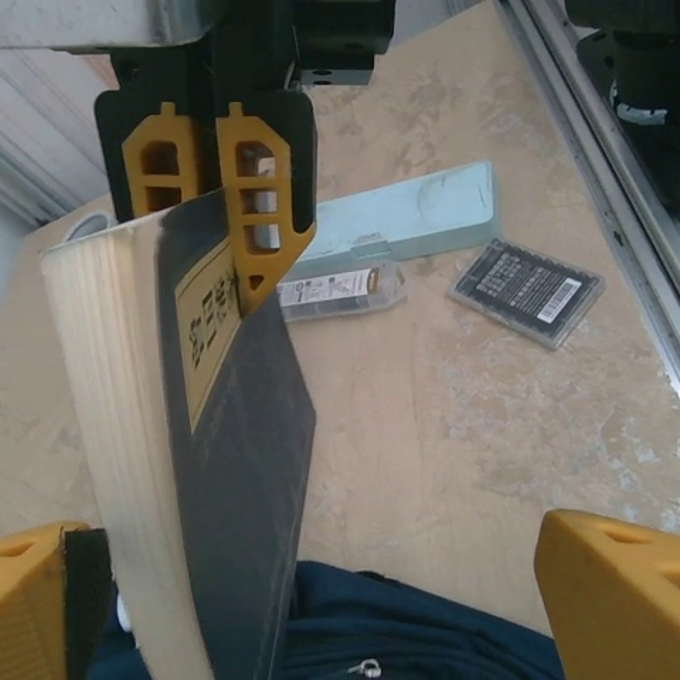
If I'm looking through this camera, how far away is the silvery-white bar at 340,291? No need to be exact.
=> ~44cm.
Is the silvery-white bar at 340,291 to the gripper's left or to its right?
=> Right.
